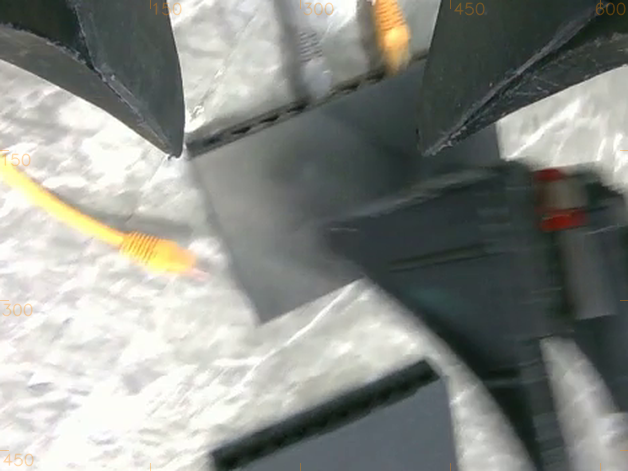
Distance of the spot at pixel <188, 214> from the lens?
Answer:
27.1 centimeters.
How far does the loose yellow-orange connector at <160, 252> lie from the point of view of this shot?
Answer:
25.0 centimeters.
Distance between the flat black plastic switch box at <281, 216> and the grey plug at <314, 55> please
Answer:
8.3 centimeters.
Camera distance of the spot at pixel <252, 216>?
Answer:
25.8 centimeters.
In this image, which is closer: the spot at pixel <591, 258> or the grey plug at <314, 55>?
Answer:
The spot at pixel <591, 258>.
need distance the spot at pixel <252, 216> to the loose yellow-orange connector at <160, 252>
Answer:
4.8 centimeters.
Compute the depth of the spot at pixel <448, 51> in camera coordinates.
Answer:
12.1 centimeters.
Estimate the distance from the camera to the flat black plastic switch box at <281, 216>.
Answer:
26.3 centimeters.
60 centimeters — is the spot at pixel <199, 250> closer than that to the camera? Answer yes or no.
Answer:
Yes.
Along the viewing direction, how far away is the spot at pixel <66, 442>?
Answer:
30.0 centimeters.
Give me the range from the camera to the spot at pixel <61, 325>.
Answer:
27.1 centimeters.
